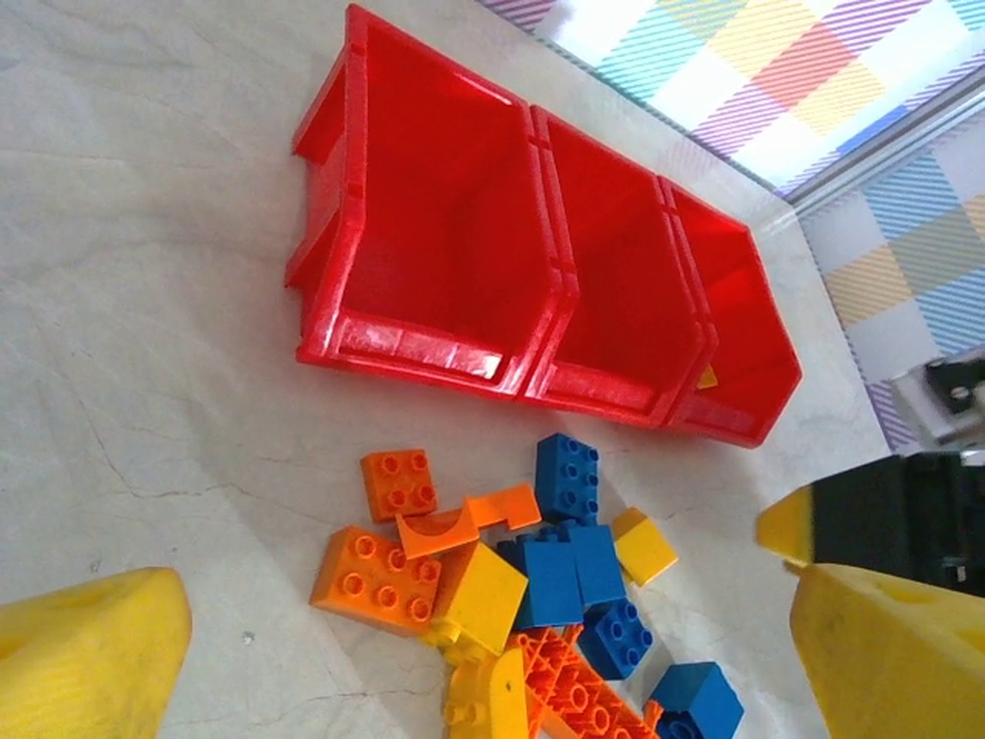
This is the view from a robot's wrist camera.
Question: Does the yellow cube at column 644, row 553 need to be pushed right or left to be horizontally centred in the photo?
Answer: left

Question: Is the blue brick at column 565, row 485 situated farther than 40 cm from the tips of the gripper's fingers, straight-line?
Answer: no

